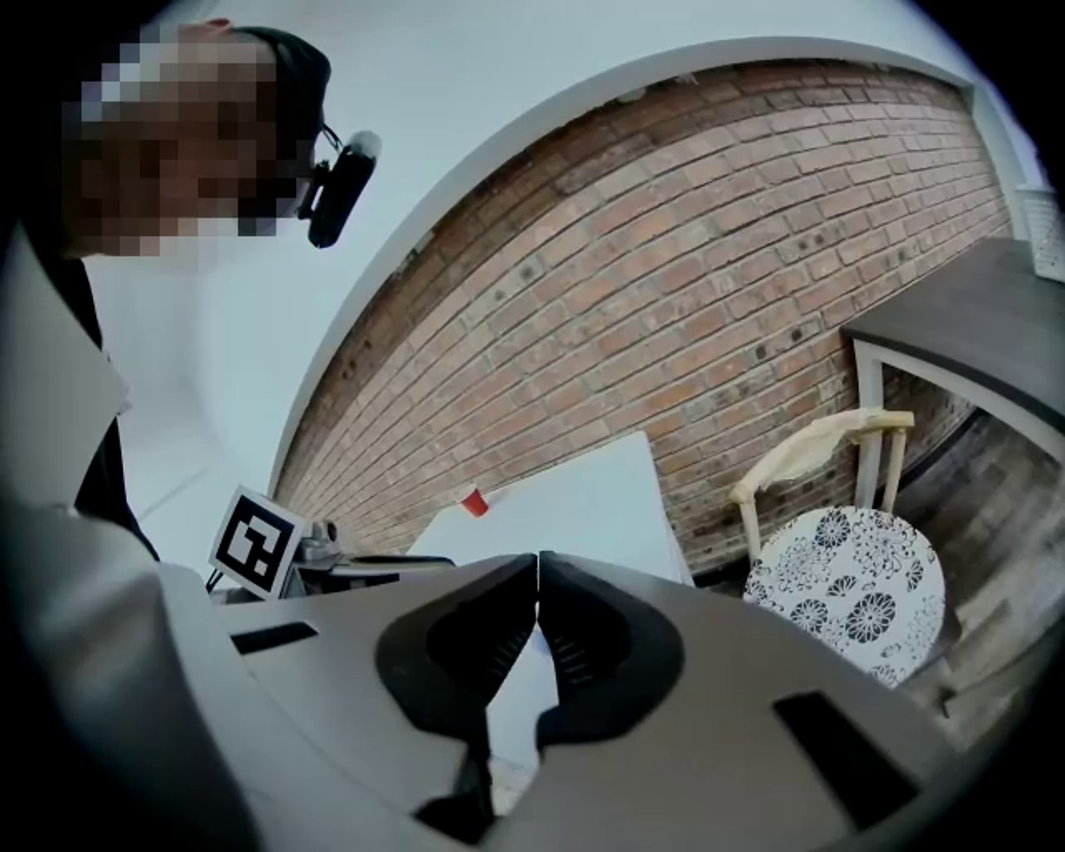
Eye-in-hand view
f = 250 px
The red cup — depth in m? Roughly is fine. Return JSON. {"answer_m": 0.70}
